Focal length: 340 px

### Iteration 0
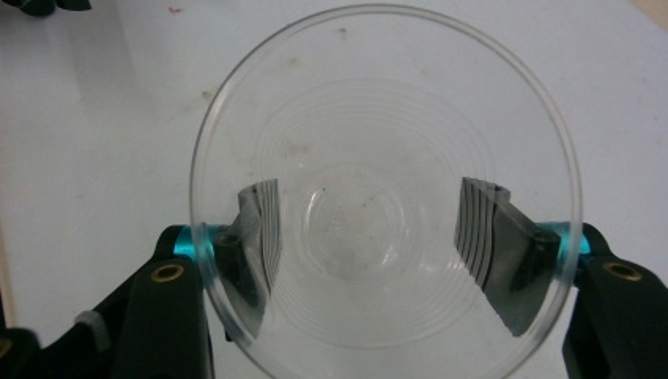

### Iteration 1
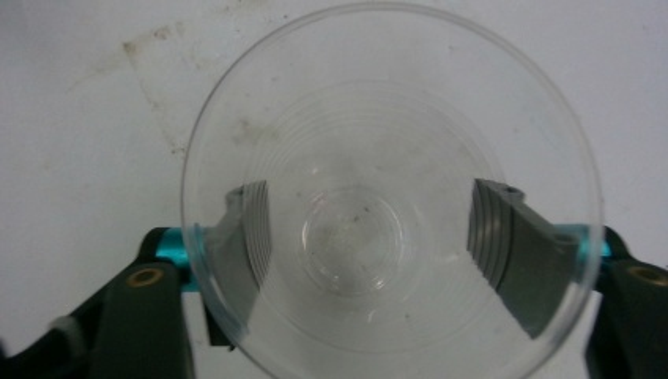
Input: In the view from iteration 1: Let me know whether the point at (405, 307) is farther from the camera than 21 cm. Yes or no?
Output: No.
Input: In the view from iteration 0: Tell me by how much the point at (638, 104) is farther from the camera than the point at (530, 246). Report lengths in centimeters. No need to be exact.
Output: 19
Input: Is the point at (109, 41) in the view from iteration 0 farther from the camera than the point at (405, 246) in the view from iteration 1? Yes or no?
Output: Yes.
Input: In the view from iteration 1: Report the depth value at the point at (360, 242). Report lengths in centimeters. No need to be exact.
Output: 14
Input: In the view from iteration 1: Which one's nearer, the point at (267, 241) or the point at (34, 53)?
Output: point at (267, 241)
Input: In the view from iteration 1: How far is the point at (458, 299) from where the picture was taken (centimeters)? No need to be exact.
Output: 13
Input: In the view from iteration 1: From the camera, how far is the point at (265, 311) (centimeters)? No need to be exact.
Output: 12
